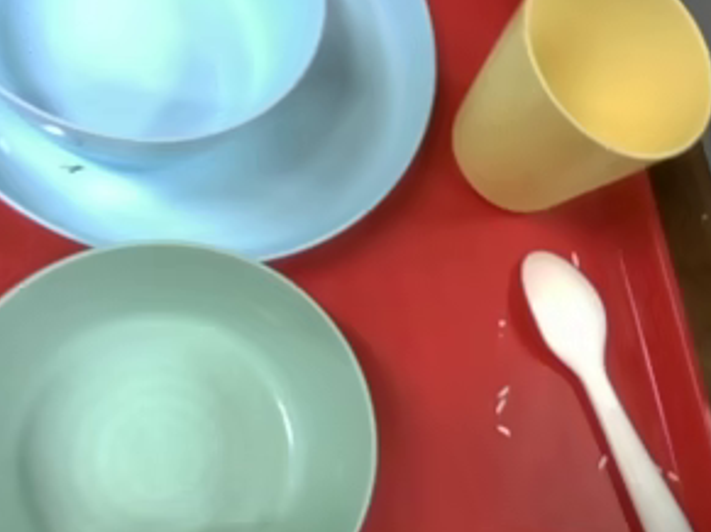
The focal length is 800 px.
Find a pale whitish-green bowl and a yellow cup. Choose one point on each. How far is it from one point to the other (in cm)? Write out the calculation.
Pale whitish-green bowl: pixel (152, 450), depth ≈ 25.9 cm
Yellow cup: pixel (555, 142), depth ≈ 26.7 cm
Gap in the image plane ≈ 16.8 cm
Depth gap = 26.7 - 25.9 = 0.8 cm
Total distance = √(gap in the image plane² + depth gap²) = √(16.8² + 0.8²) = 16.8 cm
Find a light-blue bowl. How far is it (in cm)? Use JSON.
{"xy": [125, 8], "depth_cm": 28.5}
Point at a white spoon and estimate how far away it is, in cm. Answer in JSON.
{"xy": [565, 301], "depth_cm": 32.9}
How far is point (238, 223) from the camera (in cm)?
28.4
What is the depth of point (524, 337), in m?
0.33
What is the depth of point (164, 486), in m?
0.26
